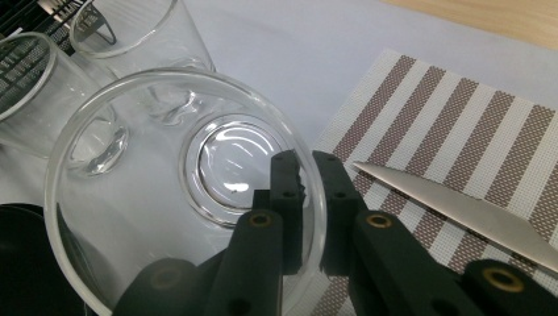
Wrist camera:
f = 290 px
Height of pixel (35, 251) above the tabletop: 2cm
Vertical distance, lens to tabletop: 18cm
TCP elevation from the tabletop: 8cm
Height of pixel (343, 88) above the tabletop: 0cm
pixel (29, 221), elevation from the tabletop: 3cm
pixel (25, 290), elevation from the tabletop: 2cm
